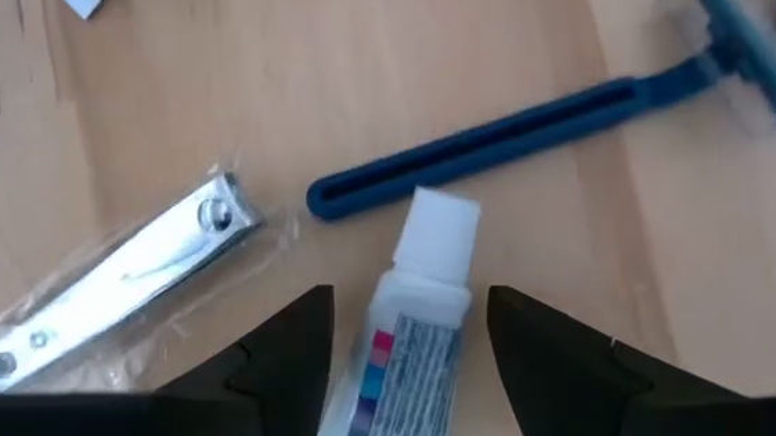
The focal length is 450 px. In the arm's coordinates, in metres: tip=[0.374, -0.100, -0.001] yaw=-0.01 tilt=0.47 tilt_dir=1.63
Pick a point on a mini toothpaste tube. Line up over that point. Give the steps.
Mini toothpaste tube: at (411, 345)
Going straight down, the gripper lands at: (414, 309)
Offset right in the image ~ -0.002 m
Offset up in the image ~ -0.007 m
Image right, in the arm's axes = (cos(yaw), sin(yaw)) = (cos(-0.01), sin(-0.01)) = (1.000, -0.010)
Image up, in the arm's axes = (-sin(yaw), cos(yaw)) = (0.010, 1.000)
Move = offset right * image right + offset up * image up = -0.002 * (1.000, -0.010) + (-0.007) * (0.010, 1.000) = (-0.002, -0.007) m
Target = tip + move = (0.374, -0.100) + (-0.002, -0.007) = (0.372, -0.107) m
Length of the move = sqrt((-0.002)**2 + (-0.007)**2) = 0.007 m
Lined up already (within 0.02 m)? 0.007 < 0.02, so yes
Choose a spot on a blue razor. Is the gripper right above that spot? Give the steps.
Blue razor: at (549, 116)
Going straight down, the gripper lands at: (414, 309)
Offset right in the image ~ 0.034 m
Offset up in the image ~ 0.046 m
Image right, in the arm's axes = (cos(yaw), sin(yaw)) = (cos(-0.01), sin(-0.01)) = (1.000, -0.010)
Image up, in the arm's axes = (-sin(yaw), cos(yaw)) = (0.010, 1.000)
Move = offset right * image right + offset up * image up = 0.034 * (1.000, -0.010) + 0.046 * (0.010, 1.000) = (0.034, 0.046) m
Target = tip + move = (0.374, -0.100) + (0.034, 0.046) = (0.408, -0.054) m
Length of the move = sqrt(0.034**2 + 0.046**2) = 0.057 m
Lined up (within 0.02 m)? 0.057 >= 0.02, so no
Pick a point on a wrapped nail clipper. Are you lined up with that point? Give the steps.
Wrapped nail clipper: at (121, 298)
Going straight down, the gripper lands at: (414, 309)
Offset right in the image ~ -0.069 m
Offset up in the image ~ 0.002 m
Image right, in the arm's axes = (cos(yaw), sin(yaw)) = (cos(-0.01), sin(-0.01)) = (1.000, -0.010)
Image up, in the arm's axes = (-sin(yaw), cos(yaw)) = (0.010, 1.000)
Move = offset right * image right + offset up * image up = -0.069 * (1.000, -0.010) + 0.002 * (0.010, 1.000) = (-0.069, 0.003) m
Target = tip + move = (0.374, -0.100) + (-0.069, 0.003) = (0.305, -0.097) m
Length of the move = sqrt((-0.069)**2 + 0.003**2) = 0.069 m
Lined up (within 0.02 m)? 0.069 >= 0.02, so no
